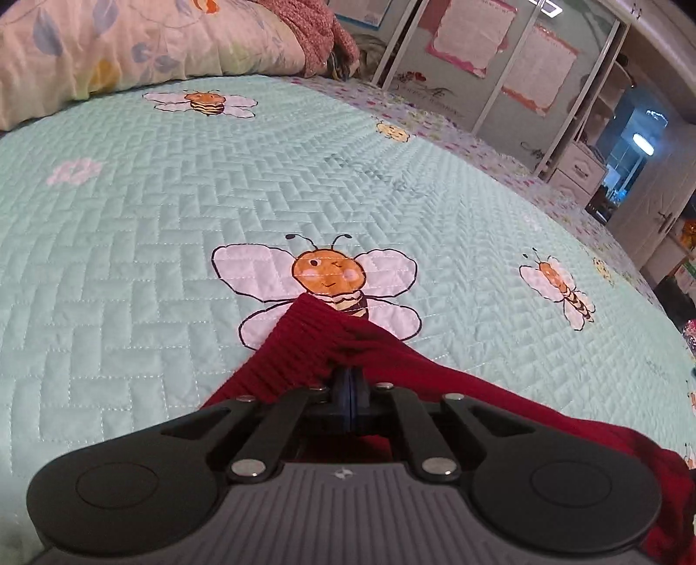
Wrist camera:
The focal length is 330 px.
What is the direct line distance between point x=329, y=114 and point x=492, y=328?
(1) 4.5 centimetres
(2) 47.5 centimetres
(3) 9.8 centimetres
(4) 21.6 centimetres
Answer:
(2) 47.5 centimetres
What is the direct line distance between point x=282, y=165 and point x=549, y=57?
(1) 145.9 centimetres
(2) 226.4 centimetres
(3) 94.0 centimetres
(4) 60.6 centimetres
Answer:
(2) 226.4 centimetres
What is the direct line distance between point x=413, y=262 and point x=572, y=247?
(1) 52.1 centimetres
(2) 199.1 centimetres
(3) 101.9 centimetres
Answer:
(1) 52.1 centimetres
Let me know how far beyond point x=492, y=328 point x=329, y=114 sits along the viewing direction.
(1) 28.9 centimetres
(2) 54.4 centimetres
Answer:
(1) 28.9 centimetres
depth from camera for point x=282, y=56
(1) 428.0 centimetres
(2) 229.9 centimetres
(3) 66.4 centimetres
(4) 123.5 centimetres
Answer:
(3) 66.4 centimetres
which is nearer, point x=549, y=57 or point x=413, y=262
(1) point x=549, y=57
(2) point x=413, y=262
Answer:
(2) point x=413, y=262
Range to point x=572, y=247?
(1) 302.0 centimetres
(2) 55.1 centimetres
(3) 171.3 centimetres
(4) 97.1 centimetres
Answer:
(2) 55.1 centimetres
